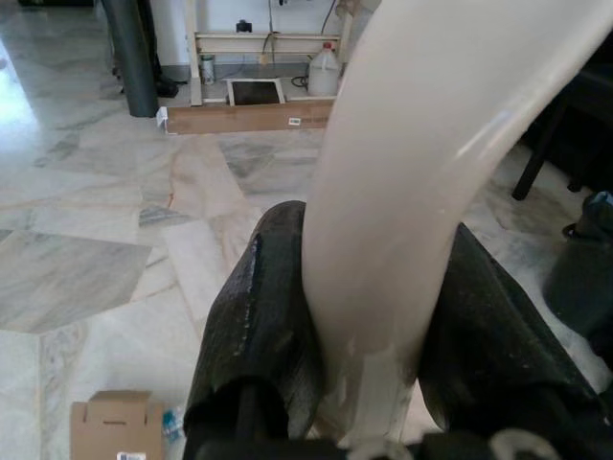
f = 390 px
Prompt: Is the point at (584, 300) nearer to the camera than the point at (177, 230), or the other way round?
Response: The point at (584, 300).

Prompt: Tell me the distance between the point at (64, 293) and the point at (563, 262).
Response: 121.6 cm.

Prompt: What is the distance between the camera and the point at (563, 262)?
Response: 94.7 cm.

Prompt: Between the point at (534, 18) and the point at (19, 248), which is at greater depth?
Response: The point at (19, 248).

Prompt: What's the depth of the point at (64, 293) in this frame?
Response: 92.9 cm.

Prompt: Taking 200 cm as the threshold, is the point at (587, 357) beyond it from the camera? Answer yes or no.
Response: No.

